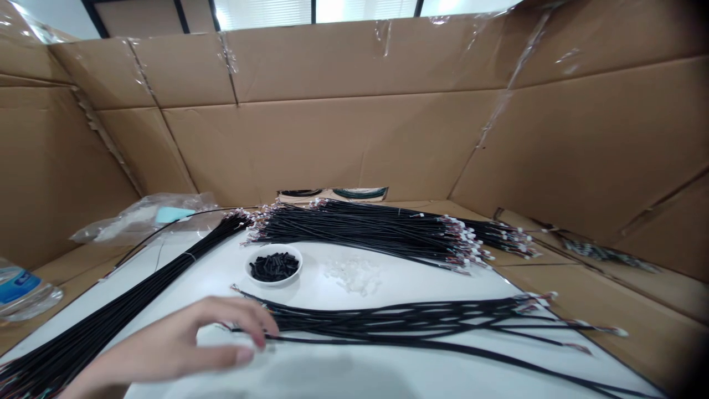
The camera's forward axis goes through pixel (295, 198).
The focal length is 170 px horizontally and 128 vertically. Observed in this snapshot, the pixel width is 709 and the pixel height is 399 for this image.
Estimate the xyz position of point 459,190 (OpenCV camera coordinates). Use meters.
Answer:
(0.573, -0.036, 0.611)

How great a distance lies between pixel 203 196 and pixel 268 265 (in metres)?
0.412

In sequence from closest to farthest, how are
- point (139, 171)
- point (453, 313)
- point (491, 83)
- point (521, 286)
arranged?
1. point (453, 313)
2. point (521, 286)
3. point (491, 83)
4. point (139, 171)

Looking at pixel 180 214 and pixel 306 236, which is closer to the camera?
pixel 306 236

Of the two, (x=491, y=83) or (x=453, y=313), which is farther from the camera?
(x=491, y=83)

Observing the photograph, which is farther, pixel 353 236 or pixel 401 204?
pixel 401 204

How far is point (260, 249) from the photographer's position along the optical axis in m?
0.418

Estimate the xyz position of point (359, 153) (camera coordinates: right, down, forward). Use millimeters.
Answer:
(206, -194, 563)

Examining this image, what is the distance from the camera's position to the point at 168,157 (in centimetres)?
56.7

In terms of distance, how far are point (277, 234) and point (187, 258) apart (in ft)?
0.716

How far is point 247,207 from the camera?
674 mm

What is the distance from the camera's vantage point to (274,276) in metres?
0.349

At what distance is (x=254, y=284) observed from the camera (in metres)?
0.346

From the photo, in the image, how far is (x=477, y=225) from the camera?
44.8 cm

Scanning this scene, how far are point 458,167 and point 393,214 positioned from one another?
1.102 feet

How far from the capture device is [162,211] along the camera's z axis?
534 mm

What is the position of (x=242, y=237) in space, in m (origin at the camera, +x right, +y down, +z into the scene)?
(-0.149, 0.146, 0.493)

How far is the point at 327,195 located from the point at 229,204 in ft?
1.323

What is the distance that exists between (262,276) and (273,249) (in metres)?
0.084

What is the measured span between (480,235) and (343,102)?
1.898 feet

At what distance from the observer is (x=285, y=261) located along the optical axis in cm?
37.8

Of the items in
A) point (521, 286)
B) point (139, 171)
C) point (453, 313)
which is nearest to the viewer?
point (453, 313)

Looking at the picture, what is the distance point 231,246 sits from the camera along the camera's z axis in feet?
1.535
